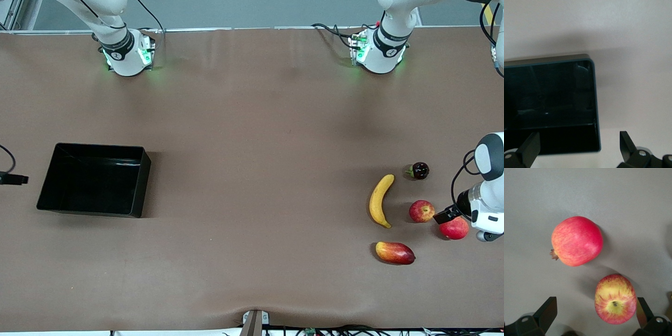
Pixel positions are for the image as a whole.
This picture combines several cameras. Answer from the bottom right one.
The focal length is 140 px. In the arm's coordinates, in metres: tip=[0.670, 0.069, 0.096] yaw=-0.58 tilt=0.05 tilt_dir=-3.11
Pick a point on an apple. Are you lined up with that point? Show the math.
Apple: at (615, 298)
Spot straight below the gripper: (599, 291)
Error right in the image: about 0.023 m
Error up in the image: about -0.009 m
Image right, in the arm's axes = (cos(yaw), sin(yaw)) = (cos(-0.58), sin(-0.58)) = (0.836, -0.548)
Image up, in the arm's axes = (-sin(yaw), cos(yaw)) = (0.548, 0.836)
Move = error right * image right + error up * image up = 0.023 * (0.836, -0.548) + (-0.009) * (0.548, 0.836) = (0.014, -0.020) m
Target = tip + move = (0.670, 0.069) + (0.014, -0.020) = (0.684, 0.049) m
Distance to move = sqrt(0.014^2 + (-0.020)^2) = 0.024 m
Lined up (within 0.02 m)? 0.024 >= 0.02, so no
